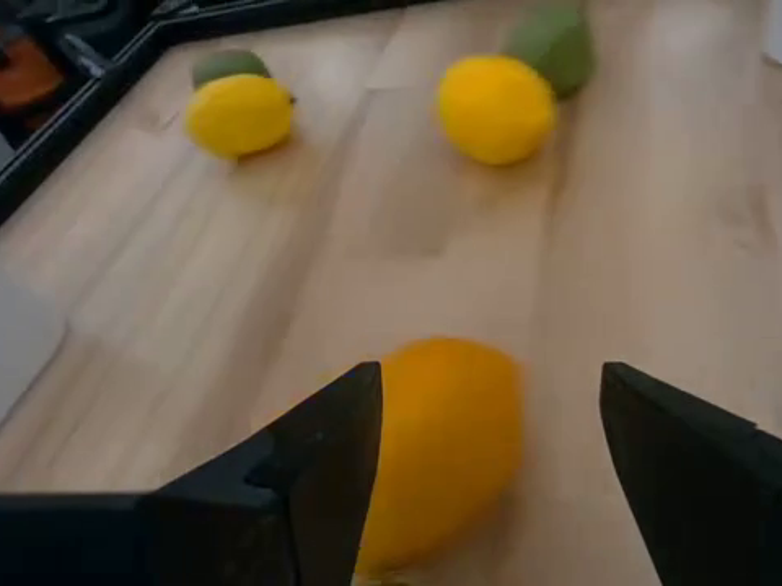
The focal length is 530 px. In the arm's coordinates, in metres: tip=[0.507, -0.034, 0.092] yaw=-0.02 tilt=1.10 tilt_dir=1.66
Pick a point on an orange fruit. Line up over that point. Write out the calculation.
Orange fruit: at (435, 438)
Where the gripper would land: (537, 526)
Error right in the image ≈ -0.021 m
Error up in the image ≈ 0.010 m
Image right, in the arm's axes = (cos(yaw), sin(yaw)) = (cos(-0.02), sin(-0.02)) = (1.000, -0.020)
Image up, in the arm's axes = (-sin(yaw), cos(yaw)) = (0.020, 1.000)
Move = error right × image right + error up × image up = -0.021 × (1.000, -0.020) + 0.010 × (0.020, 1.000) = (-0.021, 0.010) m
Target = tip + move = (0.507, -0.034) + (-0.021, 0.010) = (0.486, -0.024) m
Distance to move = √((-0.021)² + 0.010²) = 0.023 m
Lined up to begin with (within 0.02 m)? 0.023 ≥ 0.02, so no
